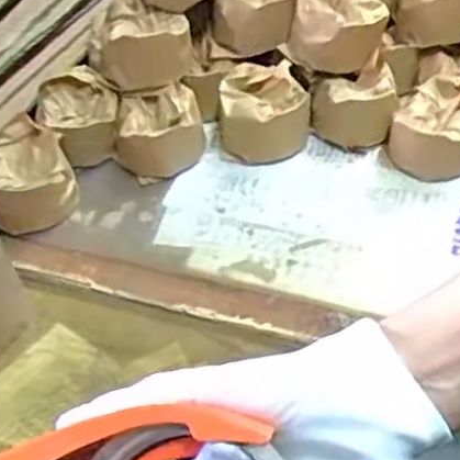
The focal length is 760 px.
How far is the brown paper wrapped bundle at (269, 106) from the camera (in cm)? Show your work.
Edges: (255, 63), (255, 165)
Real size ≈ 8.9 cm
Size in pixels = 165 − 63 = 102 px
Depth = focal length × real size / size in pixels = 760 × 8.9 / 102 = 66.3 cm
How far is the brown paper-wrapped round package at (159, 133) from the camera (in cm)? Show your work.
Edges: (161, 87), (161, 180)
Real size ≈ 8.0 cm
Size in pixels = 180 − 87 = 93 px
Depth = focal length × real size / size in pixels = 760 × 8.0 / 93 = 65.4 cm
